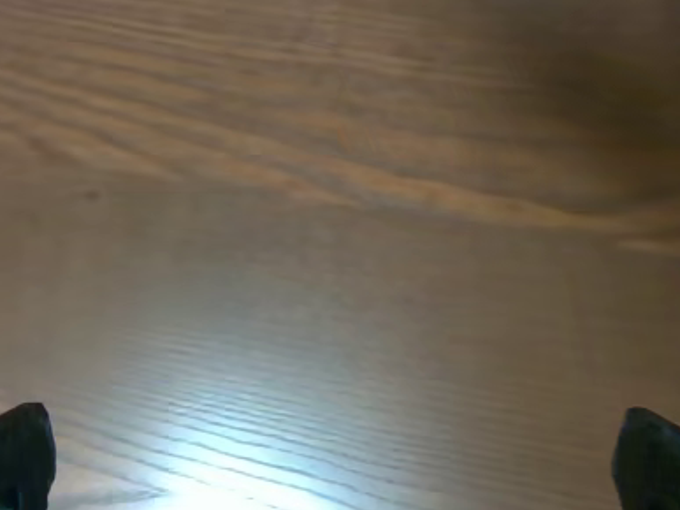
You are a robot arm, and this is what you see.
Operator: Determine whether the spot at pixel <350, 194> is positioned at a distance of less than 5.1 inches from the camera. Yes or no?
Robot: No
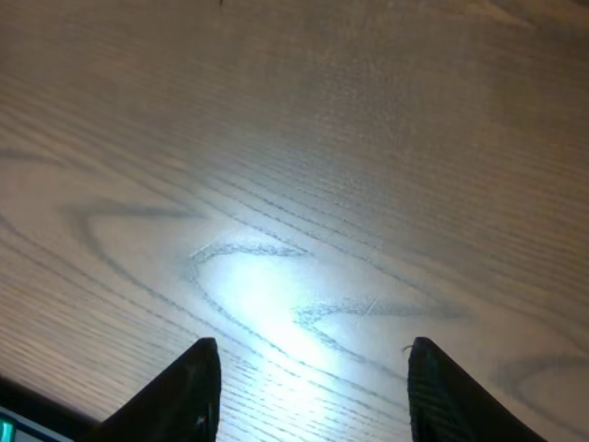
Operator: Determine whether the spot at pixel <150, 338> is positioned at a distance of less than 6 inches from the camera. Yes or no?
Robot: No
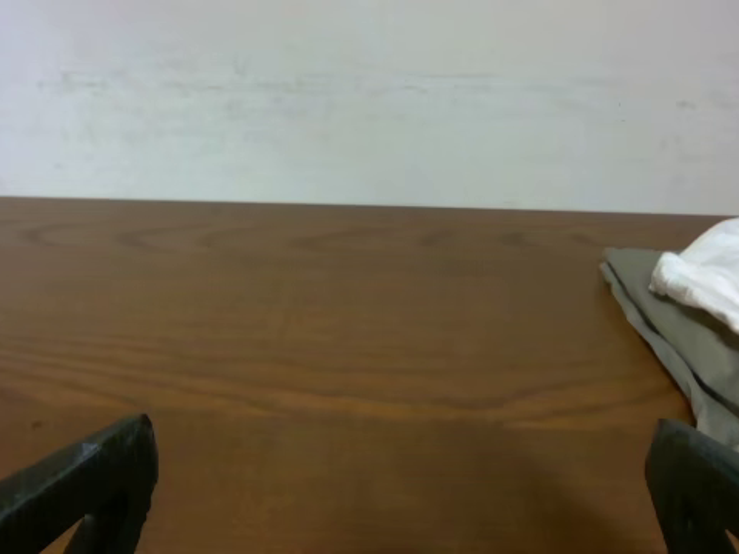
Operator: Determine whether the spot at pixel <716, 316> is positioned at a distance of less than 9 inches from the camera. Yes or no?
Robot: No
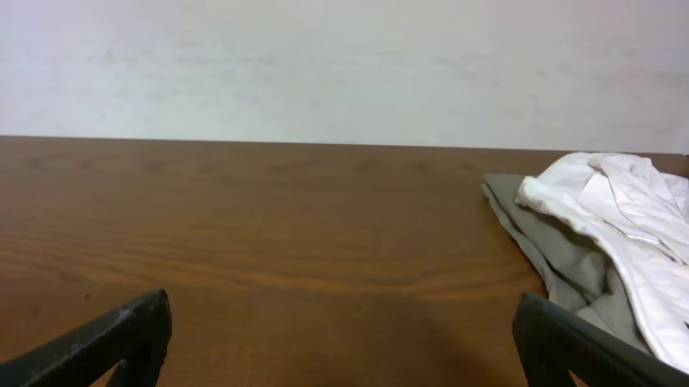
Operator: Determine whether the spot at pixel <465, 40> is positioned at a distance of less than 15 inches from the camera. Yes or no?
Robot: No
